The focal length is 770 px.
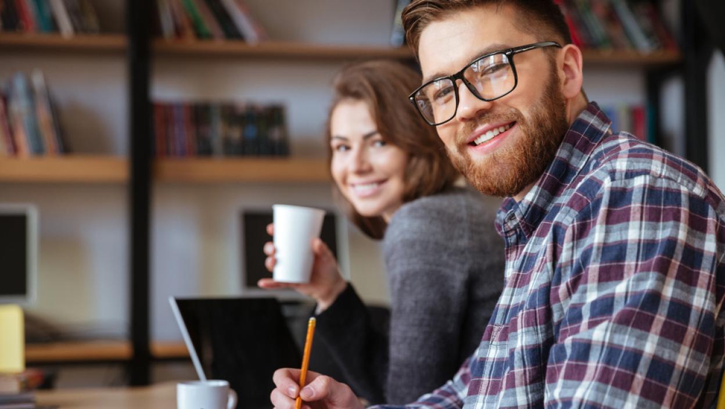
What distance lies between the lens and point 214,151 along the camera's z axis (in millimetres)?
3125

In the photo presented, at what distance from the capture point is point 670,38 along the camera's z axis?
11.1ft

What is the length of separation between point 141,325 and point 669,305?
2.57m

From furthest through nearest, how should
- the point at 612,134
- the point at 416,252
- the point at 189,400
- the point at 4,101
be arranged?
the point at 4,101 → the point at 416,252 → the point at 189,400 → the point at 612,134

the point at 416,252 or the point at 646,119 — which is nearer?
the point at 416,252

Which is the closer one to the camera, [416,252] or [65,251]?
[416,252]

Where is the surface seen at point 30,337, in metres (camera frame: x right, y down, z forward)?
(-1.30, 0.52, 3.02)

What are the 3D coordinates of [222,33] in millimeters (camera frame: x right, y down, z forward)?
(-569, -697, 3154)

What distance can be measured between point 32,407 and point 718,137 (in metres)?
2.89

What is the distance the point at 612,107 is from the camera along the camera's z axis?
133 inches

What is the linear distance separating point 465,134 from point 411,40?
20cm

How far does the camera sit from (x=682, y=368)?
726 millimetres

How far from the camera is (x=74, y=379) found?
10.5ft

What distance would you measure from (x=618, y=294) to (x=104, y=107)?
2908 millimetres

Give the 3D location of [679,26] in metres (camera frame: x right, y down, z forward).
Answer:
(1.38, -0.77, 3.36)

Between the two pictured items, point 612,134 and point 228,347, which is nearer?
point 612,134

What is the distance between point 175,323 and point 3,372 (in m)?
1.74

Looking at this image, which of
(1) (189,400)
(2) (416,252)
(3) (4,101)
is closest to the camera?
(1) (189,400)

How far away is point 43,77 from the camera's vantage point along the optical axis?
3174 millimetres

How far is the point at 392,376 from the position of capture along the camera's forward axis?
145 cm

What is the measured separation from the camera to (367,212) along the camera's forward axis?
1.83 metres

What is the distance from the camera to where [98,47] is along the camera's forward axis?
10.3 feet

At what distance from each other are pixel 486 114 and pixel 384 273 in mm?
2500
